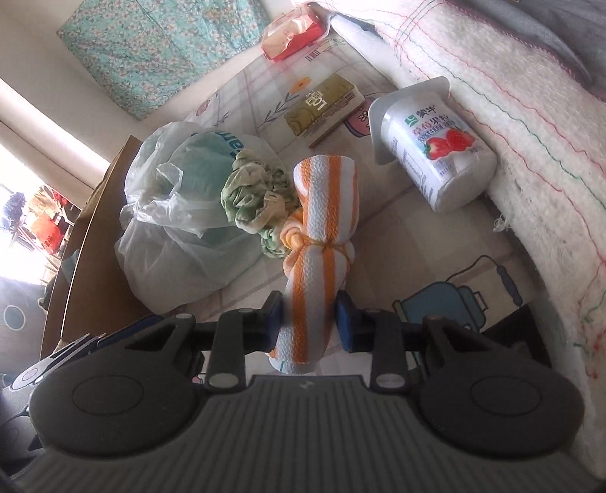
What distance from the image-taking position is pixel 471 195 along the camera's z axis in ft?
0.478

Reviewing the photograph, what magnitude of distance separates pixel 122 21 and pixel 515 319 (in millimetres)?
2131

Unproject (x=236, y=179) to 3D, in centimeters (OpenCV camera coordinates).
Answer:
(-5.1, -3.6, 19.9)

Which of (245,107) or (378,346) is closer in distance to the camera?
(378,346)

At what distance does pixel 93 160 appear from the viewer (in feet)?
4.294

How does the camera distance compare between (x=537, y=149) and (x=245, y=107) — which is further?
(x=245, y=107)

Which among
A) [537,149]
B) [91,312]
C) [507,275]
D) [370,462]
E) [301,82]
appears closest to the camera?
[370,462]

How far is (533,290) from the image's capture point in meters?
0.113

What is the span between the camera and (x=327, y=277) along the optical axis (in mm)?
120

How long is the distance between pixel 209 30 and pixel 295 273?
1.884m

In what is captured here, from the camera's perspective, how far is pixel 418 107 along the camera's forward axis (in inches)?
5.66

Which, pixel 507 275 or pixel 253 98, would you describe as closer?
pixel 507 275

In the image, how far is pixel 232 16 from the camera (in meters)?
1.348

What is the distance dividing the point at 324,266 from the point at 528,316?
0.111 metres

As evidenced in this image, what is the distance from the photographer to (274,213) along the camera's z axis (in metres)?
0.192

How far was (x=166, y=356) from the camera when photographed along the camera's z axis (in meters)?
0.063

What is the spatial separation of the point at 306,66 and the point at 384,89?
181 millimetres

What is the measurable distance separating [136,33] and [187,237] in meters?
1.883

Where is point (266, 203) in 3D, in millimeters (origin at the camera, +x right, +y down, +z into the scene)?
(-27, -18, 192)

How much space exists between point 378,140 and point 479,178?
0.069 meters

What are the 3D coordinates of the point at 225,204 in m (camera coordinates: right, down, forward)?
(-0.058, -0.018, 0.200)

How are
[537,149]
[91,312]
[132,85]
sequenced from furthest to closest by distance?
[132,85]
[91,312]
[537,149]

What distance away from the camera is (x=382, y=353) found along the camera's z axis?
68mm
